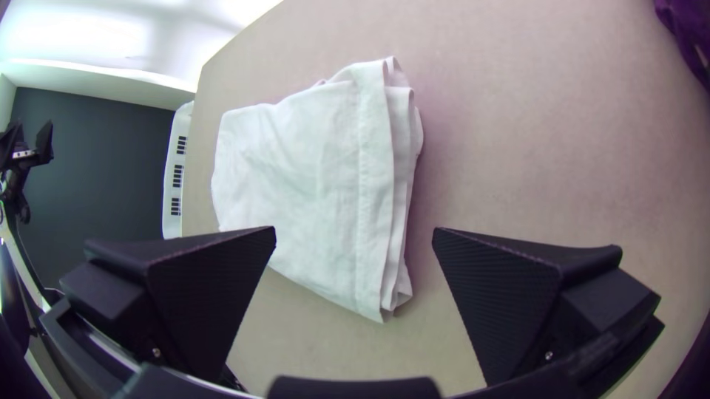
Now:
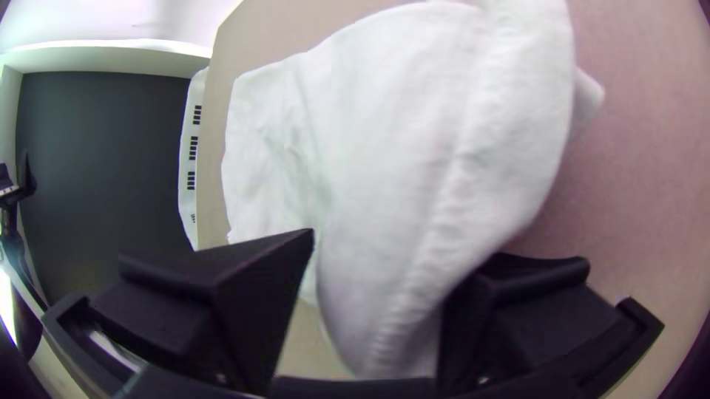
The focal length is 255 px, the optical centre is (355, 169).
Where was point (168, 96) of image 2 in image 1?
[154, 125]
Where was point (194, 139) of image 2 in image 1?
[178, 167]
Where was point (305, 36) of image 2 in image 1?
[271, 85]
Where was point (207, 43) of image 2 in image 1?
[192, 79]
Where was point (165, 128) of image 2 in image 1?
[149, 156]
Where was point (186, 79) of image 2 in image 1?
[171, 111]
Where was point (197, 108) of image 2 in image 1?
[182, 138]
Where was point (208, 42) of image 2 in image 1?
[193, 78]
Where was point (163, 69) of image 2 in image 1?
[149, 100]
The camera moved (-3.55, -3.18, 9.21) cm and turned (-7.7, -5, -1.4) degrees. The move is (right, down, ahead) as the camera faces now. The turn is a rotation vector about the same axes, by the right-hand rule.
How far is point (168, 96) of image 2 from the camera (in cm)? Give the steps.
Same point in image 1: (154, 125)
Lens distortion: too large to triangulate
Depth ≈ 113.0 cm
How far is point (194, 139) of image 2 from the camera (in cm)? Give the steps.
Same point in image 1: (178, 167)
Lens distortion: too large to triangulate
Depth ≈ 87.5 cm
